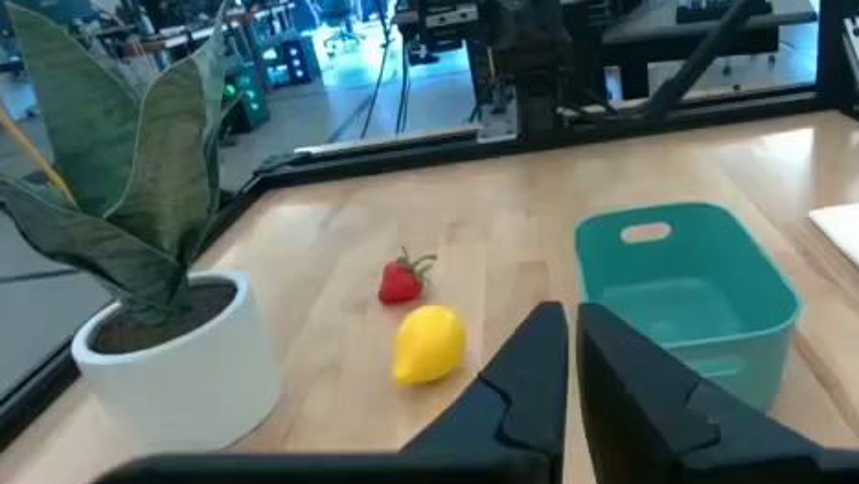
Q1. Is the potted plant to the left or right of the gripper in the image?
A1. Left

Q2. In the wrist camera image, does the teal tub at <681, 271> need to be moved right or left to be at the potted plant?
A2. Left

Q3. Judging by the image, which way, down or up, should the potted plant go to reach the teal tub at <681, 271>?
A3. Up

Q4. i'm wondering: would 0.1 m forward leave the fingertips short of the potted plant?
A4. Yes

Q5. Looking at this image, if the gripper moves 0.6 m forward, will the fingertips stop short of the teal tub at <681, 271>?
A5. No

